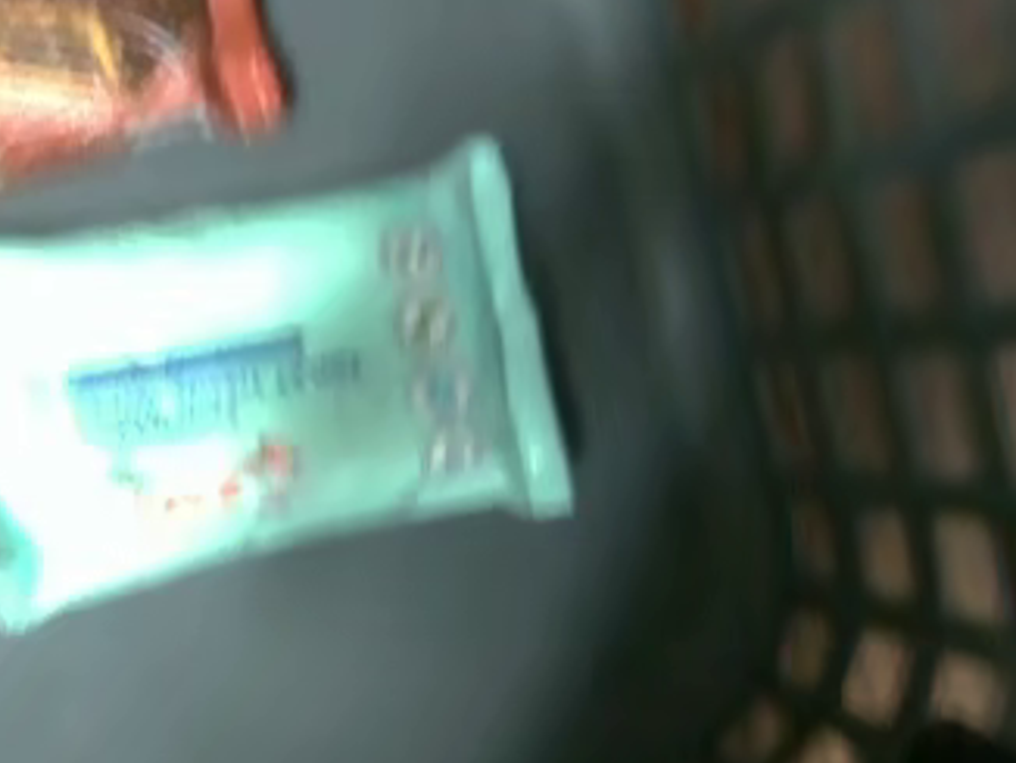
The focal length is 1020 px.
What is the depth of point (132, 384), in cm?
21.3
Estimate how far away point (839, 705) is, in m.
0.237
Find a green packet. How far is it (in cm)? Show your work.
Pixel: (244, 381)
Opposite edges: (205, 213), (276, 545)
Size in the image = sqrt((276 - 205)^2 + (545 - 213)^2) = 340 px
True size: about 7.5 cm
Distance from the camera = focal length * true size / size in the image = 1020 * 7.5 / 340 = 22.5 cm
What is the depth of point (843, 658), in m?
0.242
